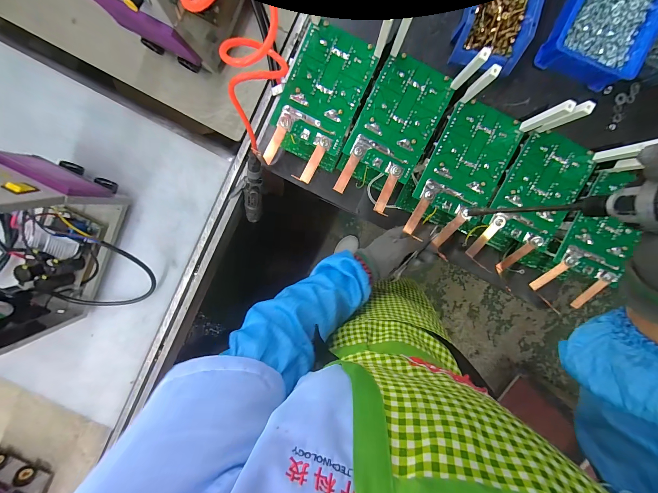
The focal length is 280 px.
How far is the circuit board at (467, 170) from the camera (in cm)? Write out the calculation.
Endpoints: (492, 107), (436, 223)
Real span: about 20.0 cm
Span in pixels = sqrt((492 - 436)^2 + (223 - 107)^2) = 129 px
Depth = focal length * real span / span in pixels = 280 * 20.0 / 129 = 43.4 cm
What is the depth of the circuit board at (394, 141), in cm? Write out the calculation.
Endpoints: (442, 73), (376, 207)
Real span: about 22.8 cm
Span in pixels = sqrt((442 - 376)^2 + (207 - 73)^2) = 149 px
Depth = focal length * real span / span in pixels = 280 * 22.8 / 149 = 42.8 cm
